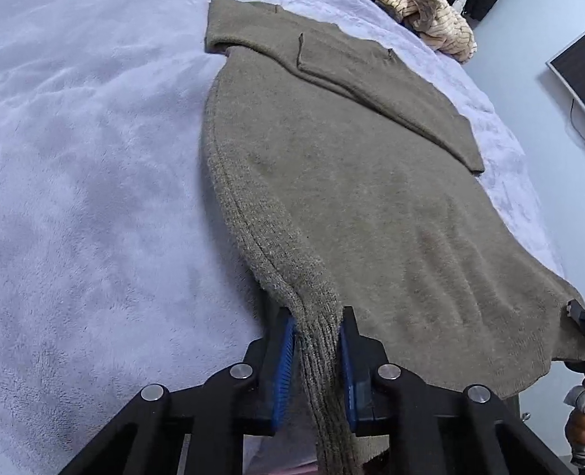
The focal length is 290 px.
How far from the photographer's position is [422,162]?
319 millimetres

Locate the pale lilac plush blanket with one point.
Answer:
[67, 181]

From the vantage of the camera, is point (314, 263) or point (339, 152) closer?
point (314, 263)

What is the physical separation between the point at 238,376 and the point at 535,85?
6.051ft

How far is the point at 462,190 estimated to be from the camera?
33.3 centimetres

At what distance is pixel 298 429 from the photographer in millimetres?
142

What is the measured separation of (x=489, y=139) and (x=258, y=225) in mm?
606

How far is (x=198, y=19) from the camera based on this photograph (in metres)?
0.270

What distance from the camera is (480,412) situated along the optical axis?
52 millimetres

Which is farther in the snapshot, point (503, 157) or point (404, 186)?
point (503, 157)

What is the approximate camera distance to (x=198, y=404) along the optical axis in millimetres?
67

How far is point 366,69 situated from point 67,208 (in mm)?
402

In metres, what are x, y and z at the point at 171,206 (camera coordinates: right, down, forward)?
(-0.073, -0.019, 0.164)

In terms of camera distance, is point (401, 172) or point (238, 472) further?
point (401, 172)

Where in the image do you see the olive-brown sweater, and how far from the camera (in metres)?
(361,211), 0.232 metres

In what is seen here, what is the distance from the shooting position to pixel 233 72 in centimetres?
23.2

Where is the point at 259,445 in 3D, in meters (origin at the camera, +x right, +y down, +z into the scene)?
(-0.021, 0.115, 0.132)

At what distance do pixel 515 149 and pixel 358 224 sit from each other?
57.7 cm

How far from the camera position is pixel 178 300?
140mm
